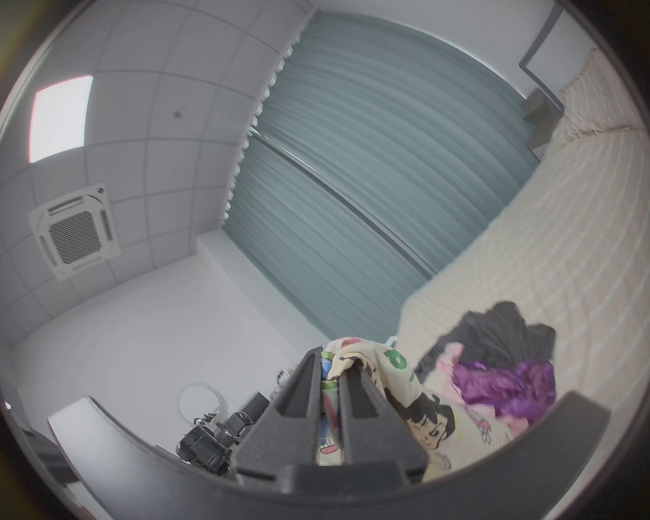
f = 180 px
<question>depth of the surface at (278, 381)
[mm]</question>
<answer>1851 mm.</answer>
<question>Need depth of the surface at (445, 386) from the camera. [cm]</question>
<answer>38.9 cm.</answer>
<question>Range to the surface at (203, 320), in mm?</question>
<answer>1919 mm.</answer>
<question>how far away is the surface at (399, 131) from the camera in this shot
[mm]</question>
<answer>1122 mm.</answer>
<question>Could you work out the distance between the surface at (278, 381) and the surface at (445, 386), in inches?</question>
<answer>81.4 in.</answer>
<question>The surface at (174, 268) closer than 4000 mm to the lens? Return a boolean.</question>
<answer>True</answer>
